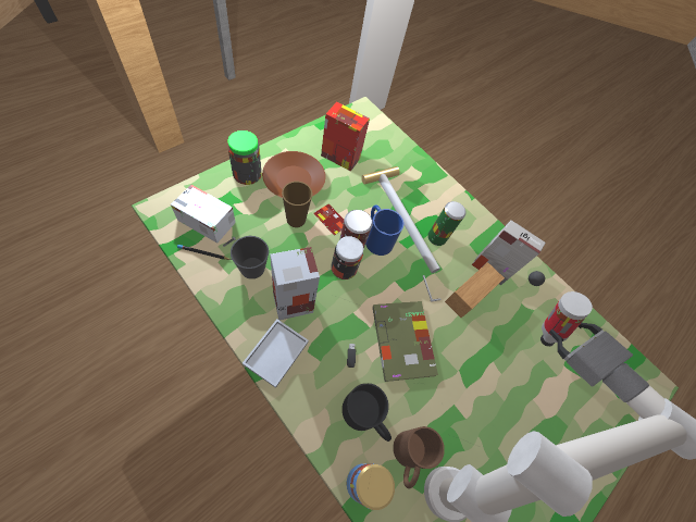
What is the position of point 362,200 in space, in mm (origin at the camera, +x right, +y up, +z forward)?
(41, 167, 1053)

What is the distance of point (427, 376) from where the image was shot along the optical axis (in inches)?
33.47

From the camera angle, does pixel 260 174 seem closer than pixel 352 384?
No

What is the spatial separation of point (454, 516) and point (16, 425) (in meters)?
1.48

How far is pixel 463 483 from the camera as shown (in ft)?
2.01

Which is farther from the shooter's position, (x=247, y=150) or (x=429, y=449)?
(x=247, y=150)

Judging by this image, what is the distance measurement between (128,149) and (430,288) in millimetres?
1748

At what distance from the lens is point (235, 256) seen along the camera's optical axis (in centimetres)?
86.1

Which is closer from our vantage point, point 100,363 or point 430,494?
point 430,494

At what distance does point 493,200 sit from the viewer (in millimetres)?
2114

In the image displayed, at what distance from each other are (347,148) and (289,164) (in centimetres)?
17.0

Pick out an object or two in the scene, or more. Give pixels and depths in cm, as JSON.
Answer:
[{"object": "box", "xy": [510, 250], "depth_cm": 88.5}, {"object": "can", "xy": [357, 225], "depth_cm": 86.5}, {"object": "hammer", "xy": [401, 209], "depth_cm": 102.7}, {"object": "tray", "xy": [275, 352], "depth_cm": 82.5}]

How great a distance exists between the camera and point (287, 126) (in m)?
2.15

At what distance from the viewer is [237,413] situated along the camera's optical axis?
1.44 m

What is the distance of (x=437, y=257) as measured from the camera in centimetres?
100.2

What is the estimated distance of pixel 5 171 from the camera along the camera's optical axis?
5.796ft

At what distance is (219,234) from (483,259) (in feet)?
2.15

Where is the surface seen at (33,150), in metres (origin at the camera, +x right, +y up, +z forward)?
(-1.520, 0.533, 1.839)
